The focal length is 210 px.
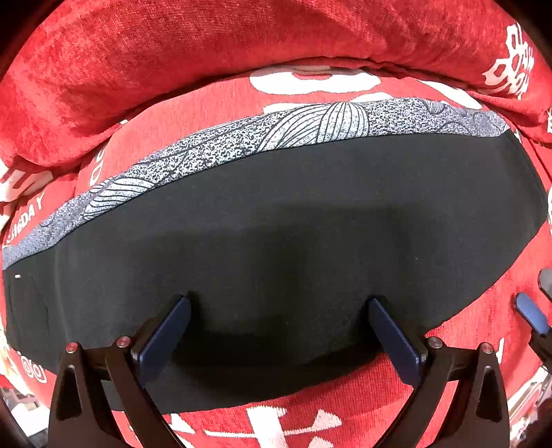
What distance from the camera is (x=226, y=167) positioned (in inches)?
4.79

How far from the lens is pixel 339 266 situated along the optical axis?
109 millimetres

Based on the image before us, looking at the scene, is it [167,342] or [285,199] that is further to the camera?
[285,199]

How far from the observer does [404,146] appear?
11.8 centimetres

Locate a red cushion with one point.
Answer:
(206, 45)

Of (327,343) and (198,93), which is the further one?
(198,93)

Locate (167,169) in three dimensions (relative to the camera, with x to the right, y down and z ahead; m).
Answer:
(-0.069, -0.041, 0.117)

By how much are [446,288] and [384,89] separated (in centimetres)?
18.7

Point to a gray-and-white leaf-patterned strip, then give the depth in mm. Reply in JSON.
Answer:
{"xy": [310, 127], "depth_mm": 117}

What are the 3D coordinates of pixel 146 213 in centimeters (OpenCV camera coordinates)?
(-8.8, -1.5, 12.4)

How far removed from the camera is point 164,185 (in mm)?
123

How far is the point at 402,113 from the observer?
0.113 meters

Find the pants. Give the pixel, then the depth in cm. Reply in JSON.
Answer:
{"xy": [276, 234], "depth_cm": 11.5}

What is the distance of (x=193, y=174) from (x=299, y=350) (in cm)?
12.0

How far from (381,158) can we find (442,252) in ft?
0.235

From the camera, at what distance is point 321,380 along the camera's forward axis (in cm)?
10.0

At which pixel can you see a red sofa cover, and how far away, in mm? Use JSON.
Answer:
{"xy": [362, 396], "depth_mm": 101}

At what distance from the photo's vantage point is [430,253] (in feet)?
0.347

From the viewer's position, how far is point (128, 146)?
15.9 centimetres

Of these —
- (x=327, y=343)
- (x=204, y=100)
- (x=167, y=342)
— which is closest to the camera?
(x=167, y=342)

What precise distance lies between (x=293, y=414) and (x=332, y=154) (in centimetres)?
16.9
